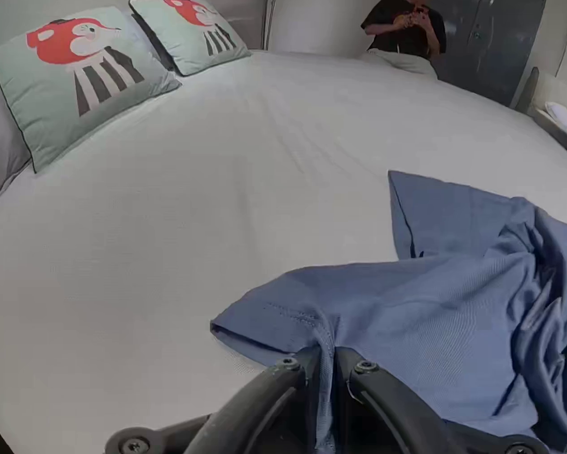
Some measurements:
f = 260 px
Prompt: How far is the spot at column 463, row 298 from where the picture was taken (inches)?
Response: 6.1 inches

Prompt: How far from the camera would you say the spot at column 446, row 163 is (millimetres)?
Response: 325 millimetres

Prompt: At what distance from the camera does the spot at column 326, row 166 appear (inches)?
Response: 11.8 inches

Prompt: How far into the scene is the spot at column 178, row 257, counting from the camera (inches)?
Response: 8.2 inches

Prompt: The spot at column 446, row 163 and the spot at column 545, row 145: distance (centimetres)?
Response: 71.8 centimetres

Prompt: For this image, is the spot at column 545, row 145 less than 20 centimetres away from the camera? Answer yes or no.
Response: no

